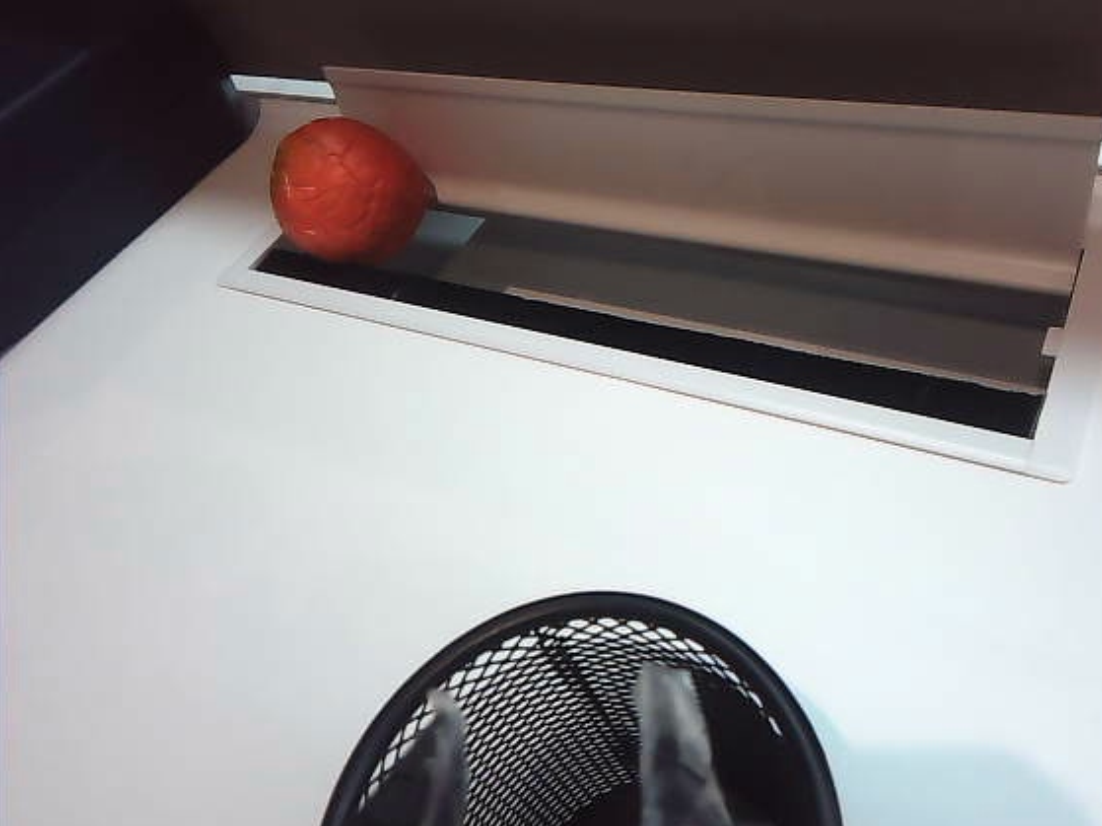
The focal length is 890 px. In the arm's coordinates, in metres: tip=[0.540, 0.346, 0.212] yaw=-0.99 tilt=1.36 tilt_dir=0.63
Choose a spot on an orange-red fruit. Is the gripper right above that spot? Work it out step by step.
Orange-red fruit: at (347, 188)
Spot straight below the gripper: below the picture
Offset right in the picture ≈ -0.165 m
Offset up in the picture ≈ 0.325 m
Picture right, in the arm's axes = (cos(yaw), sin(yaw)) = (cos(-0.99), sin(-0.99)) = (0.549, -0.836)
Picture up, in the arm's axes = (-sin(yaw), cos(yaw)) = (0.836, 0.549)
Move = offset right × picture right + offset up × picture up = -0.165 × (0.549, -0.836) + 0.325 × (0.836, 0.549) = (0.181, 0.316) m
New position = tip + move = (0.540, 0.346) + (0.181, 0.316) = (0.721, 0.662) m
Distance to move = √(0.181² + 0.316²) = 0.364 m
Lined up (within 0.02 m)? 0.364 ≥ 0.02, so no
